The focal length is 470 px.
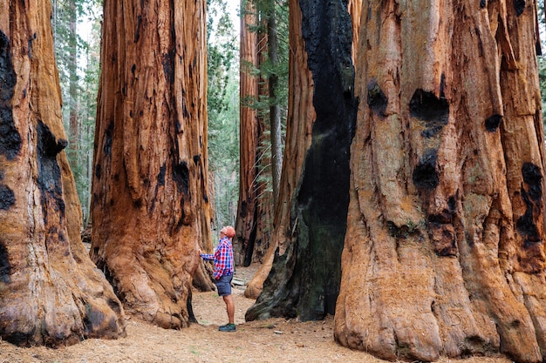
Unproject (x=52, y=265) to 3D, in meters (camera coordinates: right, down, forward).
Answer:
(-1.68, 0.65, 3.56)

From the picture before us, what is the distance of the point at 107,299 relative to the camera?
13.3ft

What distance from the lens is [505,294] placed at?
4039 millimetres

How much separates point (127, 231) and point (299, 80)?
3.33 metres

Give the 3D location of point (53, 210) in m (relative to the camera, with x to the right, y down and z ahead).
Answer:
(-1.74, 0.23, 3.69)

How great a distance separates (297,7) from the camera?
281 inches

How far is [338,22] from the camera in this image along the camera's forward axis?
22.1 feet

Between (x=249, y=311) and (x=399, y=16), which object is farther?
(x=249, y=311)

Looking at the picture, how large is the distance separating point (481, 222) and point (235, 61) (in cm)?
2561

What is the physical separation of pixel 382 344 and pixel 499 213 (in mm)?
1676

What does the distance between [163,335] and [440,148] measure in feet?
10.8

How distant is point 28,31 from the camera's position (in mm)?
3596

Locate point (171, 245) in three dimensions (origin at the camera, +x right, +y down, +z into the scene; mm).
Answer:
(-1247, 792, 5719)

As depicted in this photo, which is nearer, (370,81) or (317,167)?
(370,81)

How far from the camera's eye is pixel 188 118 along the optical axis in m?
6.23

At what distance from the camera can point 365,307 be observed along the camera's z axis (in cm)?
421

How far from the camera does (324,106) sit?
258 inches

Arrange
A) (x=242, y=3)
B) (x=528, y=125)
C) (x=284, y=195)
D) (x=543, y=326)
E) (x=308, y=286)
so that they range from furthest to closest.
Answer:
(x=242, y=3) → (x=284, y=195) → (x=308, y=286) → (x=528, y=125) → (x=543, y=326)

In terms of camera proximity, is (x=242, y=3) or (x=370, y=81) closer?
(x=370, y=81)

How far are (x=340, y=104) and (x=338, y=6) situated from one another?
58.6 inches

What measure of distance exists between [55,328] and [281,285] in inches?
137

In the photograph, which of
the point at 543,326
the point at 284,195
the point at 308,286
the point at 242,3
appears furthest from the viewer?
the point at 242,3

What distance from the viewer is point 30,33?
3621 mm
